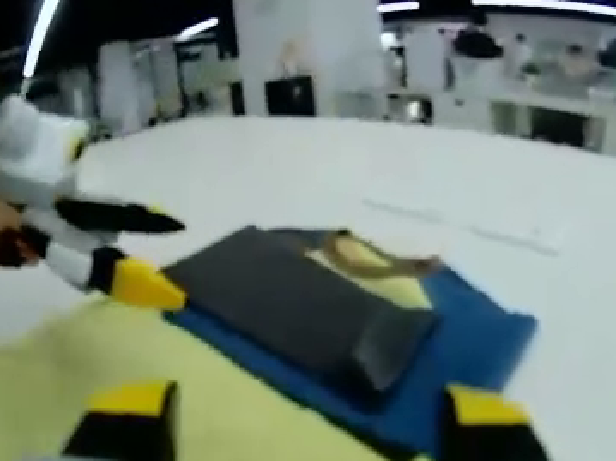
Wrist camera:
- depth from camera for the point at <57, 317>
Roughly is fine.
- 30 cm.
- Is the distance from the camera to the point at <357, 427> greater than the distance to the point at <124, 96>?
- Nope.
- How far is the point at <102, 441> from me, looking through this camera? Roughly is fine.
- 7 cm.
- How far is the point at <338, 307> from where the picture was taken? Roughly is fine.
- 30 cm.
- Straight-line distance, the point at <539, 355> to the point at <357, 427>? Roughly is fine.
- 15 cm.
- How far from the point at <124, 96> is the point at <102, 441>? Roughly is fine.
- 595 cm.
- Which object has the greater depth, the point at <539, 355> or the point at <179, 108>?
- The point at <179, 108>.
